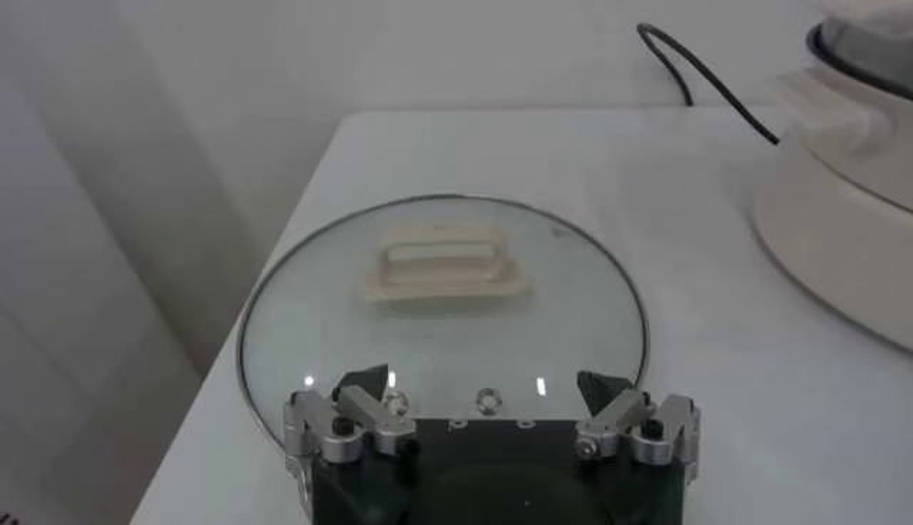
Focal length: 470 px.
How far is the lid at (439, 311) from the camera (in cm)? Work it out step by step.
Physical size ≈ 28.1 cm
Endpoints: (242, 327), (636, 297)
Size in pixels = √((636 - 242)² + (327 - 297)²) = 395 px
Depth = focal length · physical size / size in pixels = 470 · 28.1 / 395 = 33.4 cm
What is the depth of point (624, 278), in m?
0.356
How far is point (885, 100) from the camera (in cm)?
26.0
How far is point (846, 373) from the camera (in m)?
0.293
